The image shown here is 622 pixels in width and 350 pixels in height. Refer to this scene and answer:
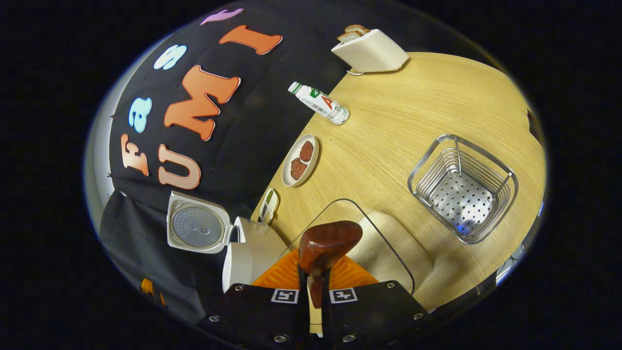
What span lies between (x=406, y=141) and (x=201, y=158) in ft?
2.869

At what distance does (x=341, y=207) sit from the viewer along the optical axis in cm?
32.3

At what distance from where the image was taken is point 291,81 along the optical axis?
576 millimetres

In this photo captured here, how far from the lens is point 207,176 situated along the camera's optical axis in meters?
0.750

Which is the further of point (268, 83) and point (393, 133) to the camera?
point (268, 83)

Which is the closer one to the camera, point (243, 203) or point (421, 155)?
point (421, 155)

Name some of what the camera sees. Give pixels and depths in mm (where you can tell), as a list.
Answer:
- clear rice tub (388, 242)
- brown wooden spoon (328, 245): 72 mm

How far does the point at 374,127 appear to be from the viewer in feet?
1.056

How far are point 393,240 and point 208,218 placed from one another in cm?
53.6

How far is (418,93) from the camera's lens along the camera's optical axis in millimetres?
228

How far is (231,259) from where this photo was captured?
22.8cm

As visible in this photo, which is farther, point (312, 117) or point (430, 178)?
point (312, 117)

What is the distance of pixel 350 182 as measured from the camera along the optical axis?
0.333 meters

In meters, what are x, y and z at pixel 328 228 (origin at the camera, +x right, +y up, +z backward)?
(0.009, -0.031, -0.080)

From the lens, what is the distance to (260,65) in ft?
1.579

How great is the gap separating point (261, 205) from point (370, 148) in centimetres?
68.9

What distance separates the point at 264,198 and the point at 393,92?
779mm

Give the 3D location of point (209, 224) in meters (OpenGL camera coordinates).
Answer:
(-0.362, -0.182, -0.436)
